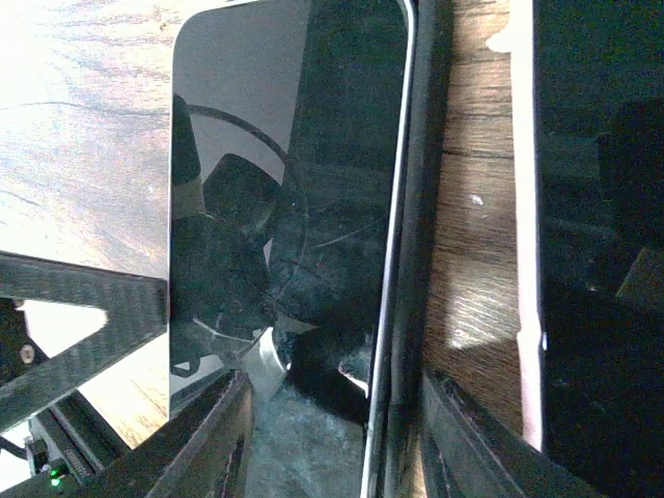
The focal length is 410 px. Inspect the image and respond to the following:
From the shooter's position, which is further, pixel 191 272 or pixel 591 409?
pixel 191 272

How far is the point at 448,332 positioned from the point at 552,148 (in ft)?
0.152

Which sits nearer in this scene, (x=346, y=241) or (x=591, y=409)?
(x=591, y=409)

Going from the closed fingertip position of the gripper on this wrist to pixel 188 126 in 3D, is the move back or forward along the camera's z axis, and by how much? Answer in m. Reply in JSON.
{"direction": "forward", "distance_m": 0.024}

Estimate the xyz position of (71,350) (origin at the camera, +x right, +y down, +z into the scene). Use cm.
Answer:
(-7.0, 2.7, 10.8)

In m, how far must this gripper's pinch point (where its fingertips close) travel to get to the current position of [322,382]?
0.006

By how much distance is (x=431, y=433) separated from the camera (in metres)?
0.089

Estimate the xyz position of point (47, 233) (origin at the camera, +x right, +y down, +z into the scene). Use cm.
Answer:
(-18.7, -1.0, 26.5)

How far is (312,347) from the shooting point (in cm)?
10.0

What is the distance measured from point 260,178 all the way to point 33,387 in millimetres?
80

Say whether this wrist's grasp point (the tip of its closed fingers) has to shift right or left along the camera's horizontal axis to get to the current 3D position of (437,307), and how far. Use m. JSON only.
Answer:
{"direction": "right", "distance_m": 0.023}

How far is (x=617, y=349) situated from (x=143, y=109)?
173 millimetres

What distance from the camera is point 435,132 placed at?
80 millimetres

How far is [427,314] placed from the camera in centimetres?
9.5

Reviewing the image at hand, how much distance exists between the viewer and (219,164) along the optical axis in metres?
0.113

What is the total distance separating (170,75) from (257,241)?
8.3 centimetres

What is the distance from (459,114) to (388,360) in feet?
0.179

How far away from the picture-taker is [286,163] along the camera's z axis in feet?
0.323

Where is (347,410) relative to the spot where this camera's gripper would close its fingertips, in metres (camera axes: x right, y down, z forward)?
(0.002, 0.004, 0.001)

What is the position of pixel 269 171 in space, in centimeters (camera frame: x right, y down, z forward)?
(-1.5, -2.0, 10.2)

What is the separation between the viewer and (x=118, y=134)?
0.180 meters

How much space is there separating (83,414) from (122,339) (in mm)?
224

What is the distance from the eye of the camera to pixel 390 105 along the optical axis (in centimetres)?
8.1

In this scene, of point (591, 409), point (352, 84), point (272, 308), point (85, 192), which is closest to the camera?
point (591, 409)

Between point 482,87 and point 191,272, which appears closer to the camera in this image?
point 482,87

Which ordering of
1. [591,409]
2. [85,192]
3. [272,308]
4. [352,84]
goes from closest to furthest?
[591,409], [352,84], [272,308], [85,192]

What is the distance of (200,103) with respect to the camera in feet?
0.376
